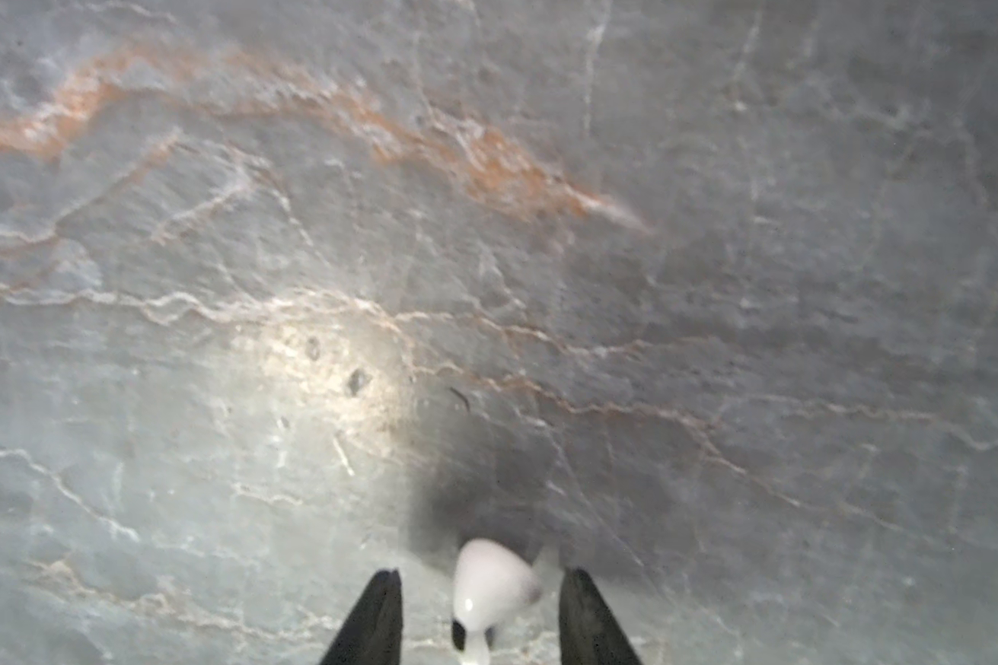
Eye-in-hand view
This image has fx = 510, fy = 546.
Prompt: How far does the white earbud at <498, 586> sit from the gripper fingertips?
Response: 0.5 cm

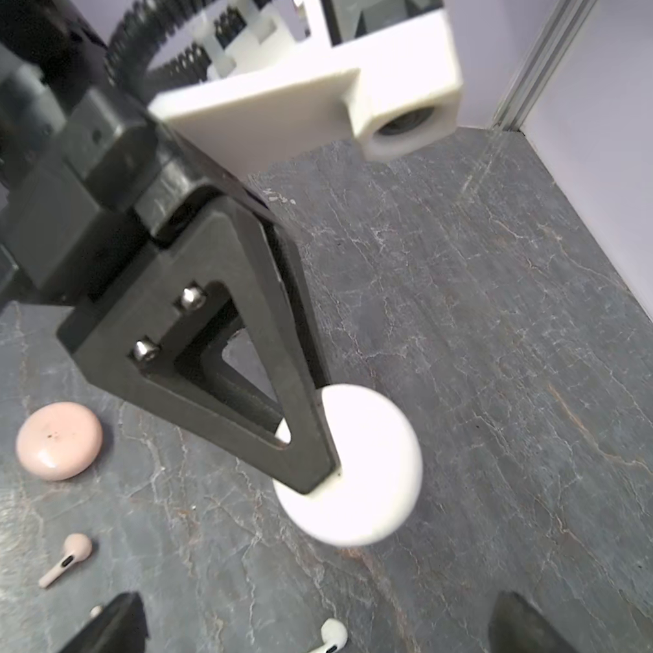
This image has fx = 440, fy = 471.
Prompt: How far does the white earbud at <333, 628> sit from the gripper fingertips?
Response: 20.6 cm

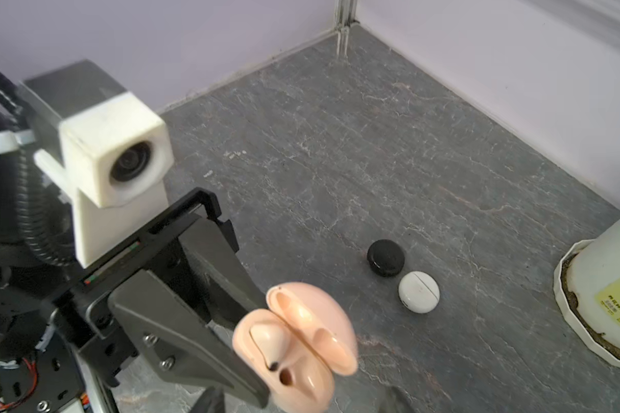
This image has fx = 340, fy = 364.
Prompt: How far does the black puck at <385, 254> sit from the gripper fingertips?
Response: 38.9 cm

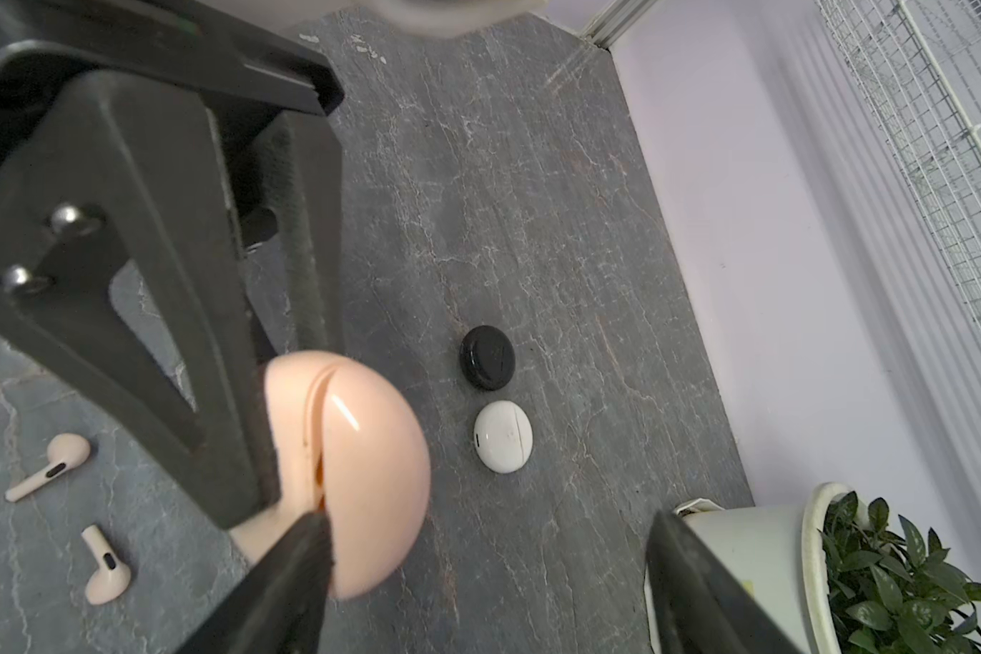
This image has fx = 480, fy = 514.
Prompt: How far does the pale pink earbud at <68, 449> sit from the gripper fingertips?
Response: 24.1 cm

